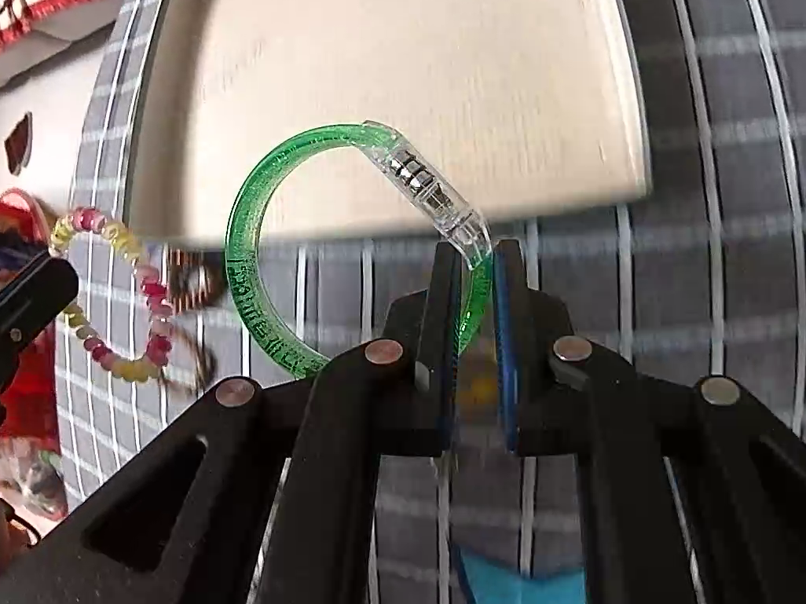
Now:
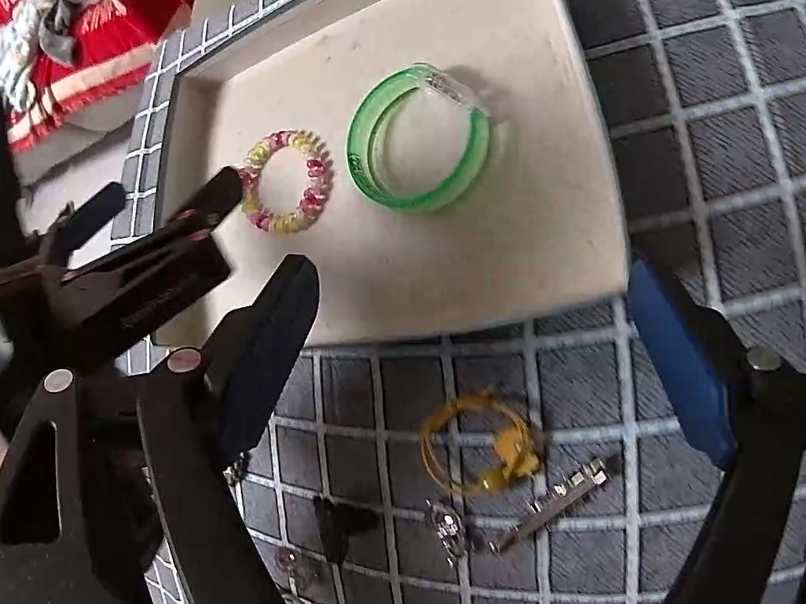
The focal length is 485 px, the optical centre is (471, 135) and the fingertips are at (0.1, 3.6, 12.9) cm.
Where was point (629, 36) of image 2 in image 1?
out of view
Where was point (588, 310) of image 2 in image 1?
[595, 217]
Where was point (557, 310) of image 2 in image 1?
[564, 210]
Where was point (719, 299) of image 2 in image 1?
[717, 214]
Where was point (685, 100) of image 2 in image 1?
[697, 33]
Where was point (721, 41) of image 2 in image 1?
out of view
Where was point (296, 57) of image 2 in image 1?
out of view
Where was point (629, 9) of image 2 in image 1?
out of view
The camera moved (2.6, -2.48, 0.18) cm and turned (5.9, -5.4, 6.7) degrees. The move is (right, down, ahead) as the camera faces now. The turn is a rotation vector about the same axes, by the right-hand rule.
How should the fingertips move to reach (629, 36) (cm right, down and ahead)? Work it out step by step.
In image 1: out of view, so can't triangulate
Depth by eye: about 22.3 cm
Right of the camera: about 7.7 cm
Down from the camera: about -4.8 cm
From the fingertips = (right, down, depth) - fingertips = (7.7, -4.8, 22.3) - (0.1, 3.6, 12.9) = (7.6, -8.4, 9.4) cm
Would closing now pinch that exact spot? no
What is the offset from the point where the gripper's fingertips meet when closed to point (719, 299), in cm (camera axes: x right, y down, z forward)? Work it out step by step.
In image 1: (717, 214)
Lens distortion: large, but it mostly cancels out here
Corrected for the turn = (717, 214) rotated by (-5.9, 5.4, -6.7) degrees = (795, 238)
Shift in x = 795 - 719 = 76 px
Pixels from centre = 795 - 471 = 324 px
Depth = (focal length * move right - pixels from centre * move ahead) / shift = (485 * 2.6 - 324 * 0.18) / 76 = (1261 - 58.32) / 76 = 1202.68 / 76 = 15.8 cm
Right of the camera: about 9.3 cm
Down from the camera: about 6.2 cm
From the fingertips = (right, down, depth) - fingertips = (9.3, 6.2, 15.8) - (0.1, 3.6, 12.9) = (9.2, 2.6, 2.9) cm
Would closing now pinch that exact spot? no
